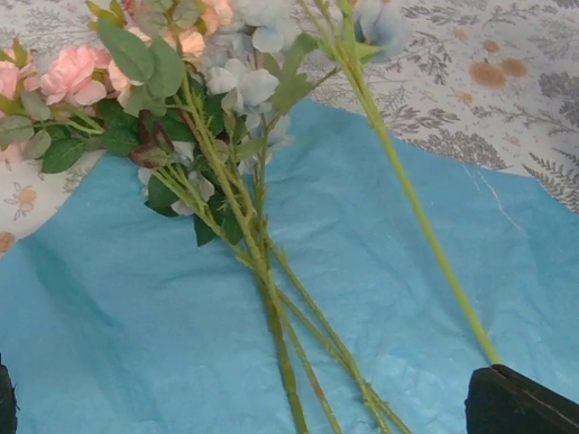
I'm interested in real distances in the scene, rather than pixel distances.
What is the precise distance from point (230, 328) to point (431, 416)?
5.91 inches

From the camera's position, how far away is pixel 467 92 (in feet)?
1.775

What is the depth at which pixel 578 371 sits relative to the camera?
15.12 inches

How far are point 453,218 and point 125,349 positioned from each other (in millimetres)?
293

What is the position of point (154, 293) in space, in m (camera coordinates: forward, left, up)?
(0.347, 0.100, -0.056)

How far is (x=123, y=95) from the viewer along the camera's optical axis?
1.211ft

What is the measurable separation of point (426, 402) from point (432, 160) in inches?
8.77

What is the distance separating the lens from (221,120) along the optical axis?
0.377 meters

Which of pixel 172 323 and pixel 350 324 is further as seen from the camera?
pixel 350 324

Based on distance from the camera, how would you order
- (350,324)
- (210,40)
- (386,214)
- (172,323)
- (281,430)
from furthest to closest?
(386,214)
(210,40)
(350,324)
(172,323)
(281,430)

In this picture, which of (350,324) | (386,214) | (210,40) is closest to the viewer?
(350,324)

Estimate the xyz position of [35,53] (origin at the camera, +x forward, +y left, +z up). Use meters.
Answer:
(0.427, 0.237, 0.153)

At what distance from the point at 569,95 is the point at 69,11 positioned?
1.816 ft

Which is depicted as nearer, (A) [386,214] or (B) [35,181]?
(B) [35,181]

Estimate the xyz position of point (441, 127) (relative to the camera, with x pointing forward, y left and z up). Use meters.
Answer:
(0.504, -0.149, 0.090)

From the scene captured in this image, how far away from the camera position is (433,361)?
0.366 m

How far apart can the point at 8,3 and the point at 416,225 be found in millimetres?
471

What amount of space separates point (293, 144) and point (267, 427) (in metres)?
0.244

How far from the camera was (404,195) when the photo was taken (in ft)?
1.456

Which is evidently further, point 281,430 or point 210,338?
point 210,338

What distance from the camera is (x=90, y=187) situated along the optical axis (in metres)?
0.383

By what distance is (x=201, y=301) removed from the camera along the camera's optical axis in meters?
0.351

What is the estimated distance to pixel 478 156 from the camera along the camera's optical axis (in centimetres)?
49.2
